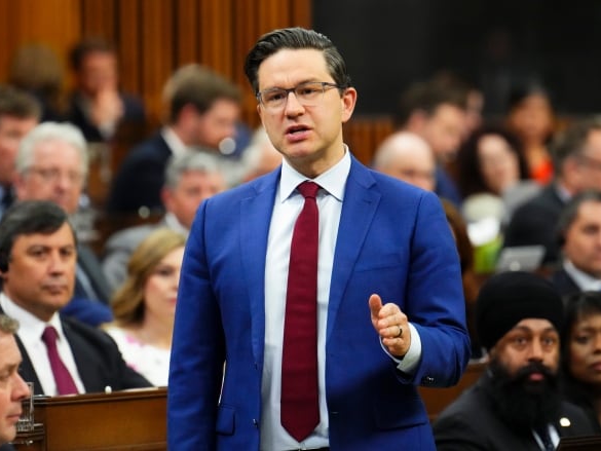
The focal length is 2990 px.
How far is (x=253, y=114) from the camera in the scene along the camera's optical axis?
21.0 meters

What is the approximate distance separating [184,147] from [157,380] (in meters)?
5.70

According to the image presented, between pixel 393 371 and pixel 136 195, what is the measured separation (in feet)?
31.4

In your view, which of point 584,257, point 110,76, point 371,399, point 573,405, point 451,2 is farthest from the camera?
point 451,2

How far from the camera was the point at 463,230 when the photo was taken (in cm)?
1128

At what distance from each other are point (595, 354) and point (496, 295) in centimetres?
67

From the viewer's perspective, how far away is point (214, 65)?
67.3ft

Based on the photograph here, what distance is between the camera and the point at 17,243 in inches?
391

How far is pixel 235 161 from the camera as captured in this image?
1534cm

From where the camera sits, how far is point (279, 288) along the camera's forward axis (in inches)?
255

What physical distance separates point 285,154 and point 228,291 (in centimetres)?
32

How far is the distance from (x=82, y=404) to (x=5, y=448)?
174 cm

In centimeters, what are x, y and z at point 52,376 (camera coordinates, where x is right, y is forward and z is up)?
(-78, 945, -48)

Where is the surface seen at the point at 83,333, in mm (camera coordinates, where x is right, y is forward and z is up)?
(-707, 9751, -352)

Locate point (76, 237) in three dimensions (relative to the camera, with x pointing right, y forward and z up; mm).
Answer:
(-778, 10376, -43)

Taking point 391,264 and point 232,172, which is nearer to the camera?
point 391,264

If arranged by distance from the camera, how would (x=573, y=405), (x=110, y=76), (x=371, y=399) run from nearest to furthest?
(x=371, y=399), (x=573, y=405), (x=110, y=76)

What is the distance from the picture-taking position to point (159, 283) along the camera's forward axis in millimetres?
10790

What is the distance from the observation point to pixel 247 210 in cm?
668

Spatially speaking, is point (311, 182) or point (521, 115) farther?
point (521, 115)

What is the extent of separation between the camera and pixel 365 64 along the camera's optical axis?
22484 mm

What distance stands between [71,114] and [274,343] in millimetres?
11770

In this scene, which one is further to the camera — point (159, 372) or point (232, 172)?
point (232, 172)
